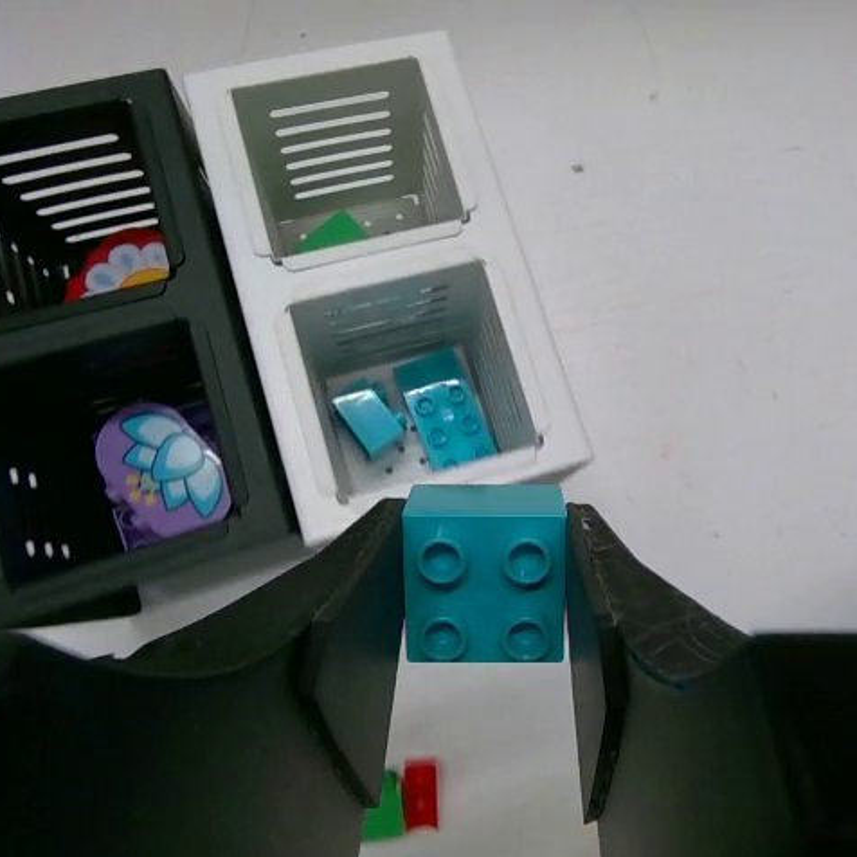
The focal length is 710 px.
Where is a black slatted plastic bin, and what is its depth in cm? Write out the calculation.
Position in the image: (67, 175)
Edges: (29, 93), (135, 605)
Size in pixels = √((135 − 29)² + (605 − 93)²) = 523 px
Real size ≈ 22.6 cm
Distance = focal length × real size ÷ size in pixels = 710 × 22.6 ÷ 523 = 30.7 cm
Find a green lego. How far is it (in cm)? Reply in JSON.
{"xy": [339, 229], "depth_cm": 34.1}
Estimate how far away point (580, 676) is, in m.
0.11
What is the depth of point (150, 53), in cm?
41.0
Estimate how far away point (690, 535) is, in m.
0.39
